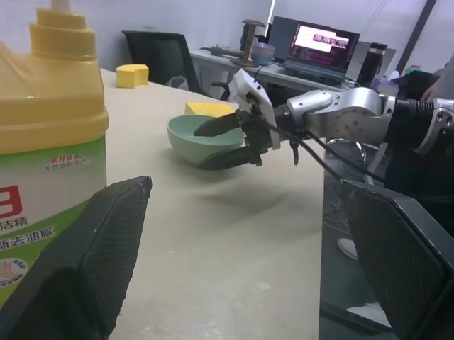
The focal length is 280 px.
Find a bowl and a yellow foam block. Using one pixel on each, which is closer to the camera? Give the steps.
Bowl: at (191, 148), depth: about 41.0 cm
Yellow foam block: at (131, 76), depth: about 78.2 cm
Depths: 41.0 < 78.2
Answer: bowl
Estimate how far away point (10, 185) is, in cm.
14.3
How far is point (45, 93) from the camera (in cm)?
13.6
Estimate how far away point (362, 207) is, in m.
0.086
